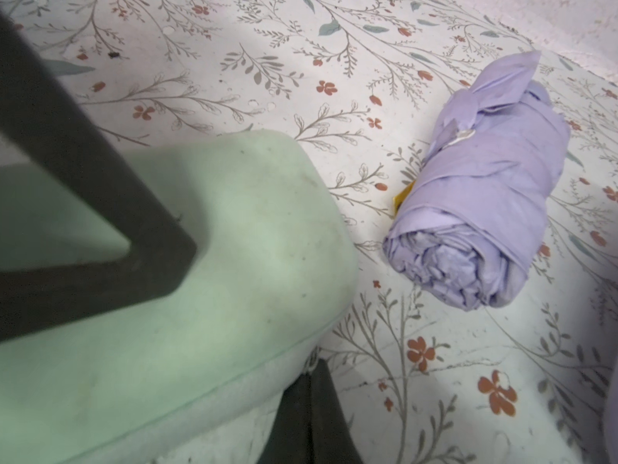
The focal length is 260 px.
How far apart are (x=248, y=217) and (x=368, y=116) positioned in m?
0.143

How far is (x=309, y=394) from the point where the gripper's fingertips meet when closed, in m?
0.018

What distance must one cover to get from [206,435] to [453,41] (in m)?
0.384

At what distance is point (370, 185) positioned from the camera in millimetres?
158

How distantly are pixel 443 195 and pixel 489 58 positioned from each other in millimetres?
285

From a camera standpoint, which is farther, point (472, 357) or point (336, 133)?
point (336, 133)

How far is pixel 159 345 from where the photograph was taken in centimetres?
6.6

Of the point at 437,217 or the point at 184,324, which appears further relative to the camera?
the point at 437,217

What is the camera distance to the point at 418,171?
0.173 meters

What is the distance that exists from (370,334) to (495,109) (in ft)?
0.426

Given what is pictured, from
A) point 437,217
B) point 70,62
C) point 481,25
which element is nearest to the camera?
point 437,217

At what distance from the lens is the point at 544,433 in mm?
110

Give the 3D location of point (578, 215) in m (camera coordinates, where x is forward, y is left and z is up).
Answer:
(0.182, -0.190, 0.011)

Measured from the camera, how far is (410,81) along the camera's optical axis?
22.7 centimetres

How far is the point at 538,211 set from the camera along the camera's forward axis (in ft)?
0.359

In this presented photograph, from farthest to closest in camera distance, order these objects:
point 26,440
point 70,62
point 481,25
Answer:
point 481,25 > point 70,62 > point 26,440

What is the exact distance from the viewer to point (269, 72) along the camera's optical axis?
0.193 m

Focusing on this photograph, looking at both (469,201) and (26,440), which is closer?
(26,440)

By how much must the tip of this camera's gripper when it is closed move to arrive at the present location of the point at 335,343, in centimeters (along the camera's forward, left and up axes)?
(1.4, -1.1, 0.5)

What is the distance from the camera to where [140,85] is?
161mm

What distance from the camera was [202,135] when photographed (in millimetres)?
151

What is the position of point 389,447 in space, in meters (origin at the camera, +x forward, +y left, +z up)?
(0.096, -0.030, -0.074)

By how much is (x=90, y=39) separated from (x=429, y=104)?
0.830 feet

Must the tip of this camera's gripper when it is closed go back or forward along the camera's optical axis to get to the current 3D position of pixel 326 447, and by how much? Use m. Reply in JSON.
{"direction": "back", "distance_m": 0.036}

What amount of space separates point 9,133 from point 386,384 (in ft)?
0.407

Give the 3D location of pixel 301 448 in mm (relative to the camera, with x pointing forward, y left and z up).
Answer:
(60, 2, -46)

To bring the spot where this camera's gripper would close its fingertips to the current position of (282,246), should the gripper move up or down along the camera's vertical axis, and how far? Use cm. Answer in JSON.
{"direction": "up", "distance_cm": 4.5}
